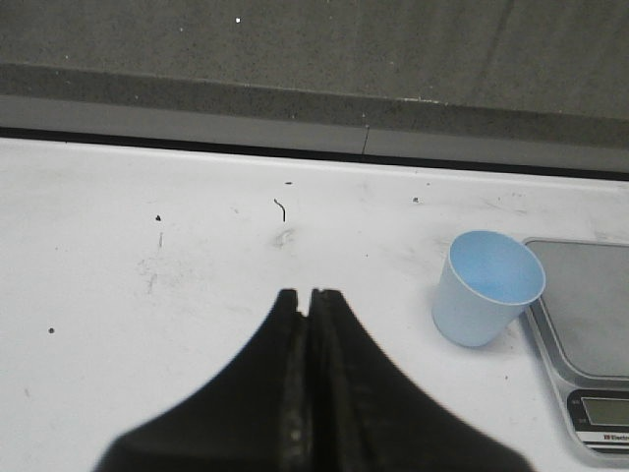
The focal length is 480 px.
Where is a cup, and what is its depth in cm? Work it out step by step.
Location: (492, 275)
Opposite edges: (435, 325), (522, 244)
Apparent size = √((522 - 435)² + (325 - 244)²) = 119 px
Physical size ≈ 10.2 cm
Distance = focal length × physical size / apparent size = 480 × 10.2 / 119 = 41.1 cm
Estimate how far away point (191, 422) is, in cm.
6.3
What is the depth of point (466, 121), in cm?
54.3
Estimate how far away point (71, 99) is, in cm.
52.3
